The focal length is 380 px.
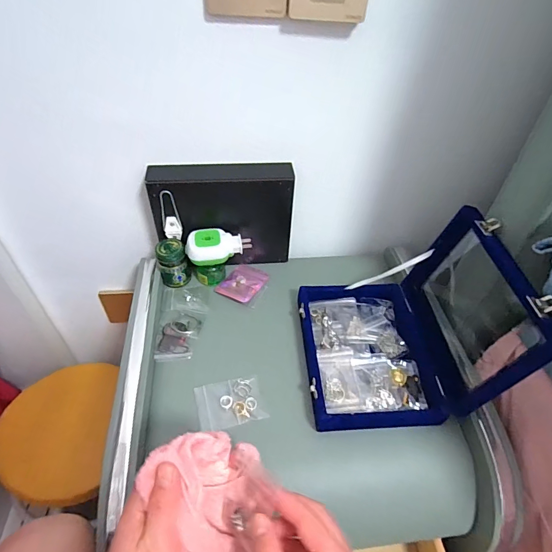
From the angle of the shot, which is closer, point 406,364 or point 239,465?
point 239,465

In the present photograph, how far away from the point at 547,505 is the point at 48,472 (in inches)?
28.44

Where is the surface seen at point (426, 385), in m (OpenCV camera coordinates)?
(0.187, 0.136, 0.467)

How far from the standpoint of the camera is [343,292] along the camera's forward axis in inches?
21.96

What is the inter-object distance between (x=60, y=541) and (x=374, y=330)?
16.98 inches

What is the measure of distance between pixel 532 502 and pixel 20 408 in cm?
79.5

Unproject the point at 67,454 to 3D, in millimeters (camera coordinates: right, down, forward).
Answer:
(-368, 315, 661)

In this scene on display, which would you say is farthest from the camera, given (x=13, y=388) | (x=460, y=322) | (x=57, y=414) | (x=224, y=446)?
(x=13, y=388)

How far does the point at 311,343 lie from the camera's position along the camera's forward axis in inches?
19.66

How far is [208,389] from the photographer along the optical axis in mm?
465

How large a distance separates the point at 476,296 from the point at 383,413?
278 millimetres

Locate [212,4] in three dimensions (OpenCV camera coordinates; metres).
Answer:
(-0.067, -0.284, 0.393)

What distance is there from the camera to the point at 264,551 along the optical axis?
0.882ft

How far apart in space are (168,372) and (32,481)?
0.364m

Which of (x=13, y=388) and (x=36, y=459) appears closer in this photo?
(x=36, y=459)

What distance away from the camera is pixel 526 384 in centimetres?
43.8

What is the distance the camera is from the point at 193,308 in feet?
1.807

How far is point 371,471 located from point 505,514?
143 mm

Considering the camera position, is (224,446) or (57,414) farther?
(57,414)

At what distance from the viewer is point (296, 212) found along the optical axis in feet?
2.358

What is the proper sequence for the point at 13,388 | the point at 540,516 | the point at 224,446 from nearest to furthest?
the point at 224,446, the point at 540,516, the point at 13,388

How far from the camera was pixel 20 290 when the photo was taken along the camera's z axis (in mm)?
669

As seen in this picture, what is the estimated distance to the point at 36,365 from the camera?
0.798 meters
